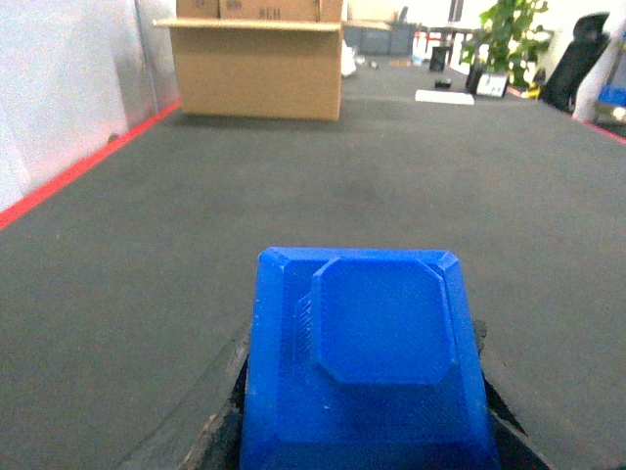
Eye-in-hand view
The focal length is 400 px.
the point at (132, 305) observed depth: 44 cm.
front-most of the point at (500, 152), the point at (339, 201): The point at (339, 201).
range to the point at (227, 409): 7 cm.
